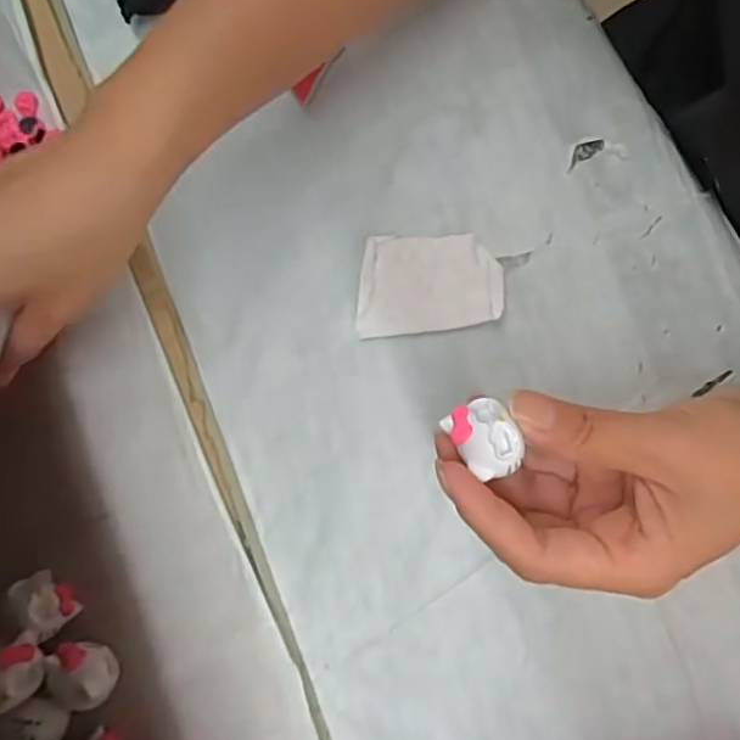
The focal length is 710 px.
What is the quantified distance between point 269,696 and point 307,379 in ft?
0.405

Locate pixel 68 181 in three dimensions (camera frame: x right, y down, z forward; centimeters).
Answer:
(-10.4, -6.7, 25.8)

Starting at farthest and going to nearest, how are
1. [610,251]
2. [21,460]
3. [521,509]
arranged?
1. [21,460]
2. [610,251]
3. [521,509]

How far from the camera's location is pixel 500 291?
30.4cm

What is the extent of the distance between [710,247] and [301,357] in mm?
189

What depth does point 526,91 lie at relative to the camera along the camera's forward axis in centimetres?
31.5

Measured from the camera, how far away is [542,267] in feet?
0.999

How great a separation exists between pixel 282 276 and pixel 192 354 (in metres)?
0.052

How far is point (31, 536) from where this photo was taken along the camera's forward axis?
0.328 metres

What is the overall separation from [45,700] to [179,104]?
23.0 centimetres

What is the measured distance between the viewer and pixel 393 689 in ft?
1.001

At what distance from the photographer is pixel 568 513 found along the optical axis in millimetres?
248

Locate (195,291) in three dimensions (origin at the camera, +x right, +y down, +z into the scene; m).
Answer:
(-0.076, -0.037, 0.329)

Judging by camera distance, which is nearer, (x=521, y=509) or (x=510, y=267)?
(x=521, y=509)

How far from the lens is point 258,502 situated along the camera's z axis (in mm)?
324

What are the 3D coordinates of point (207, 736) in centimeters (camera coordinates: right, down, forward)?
(-5.9, 13.7, 30.5)

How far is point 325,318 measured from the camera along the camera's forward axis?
0.324 meters

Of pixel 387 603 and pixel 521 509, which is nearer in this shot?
pixel 521 509

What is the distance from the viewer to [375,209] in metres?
0.321

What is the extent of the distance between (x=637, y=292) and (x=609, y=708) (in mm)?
165

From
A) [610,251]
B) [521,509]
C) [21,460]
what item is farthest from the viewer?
[21,460]

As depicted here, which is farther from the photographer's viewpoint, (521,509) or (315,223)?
(315,223)

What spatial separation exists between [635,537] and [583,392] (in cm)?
9.0
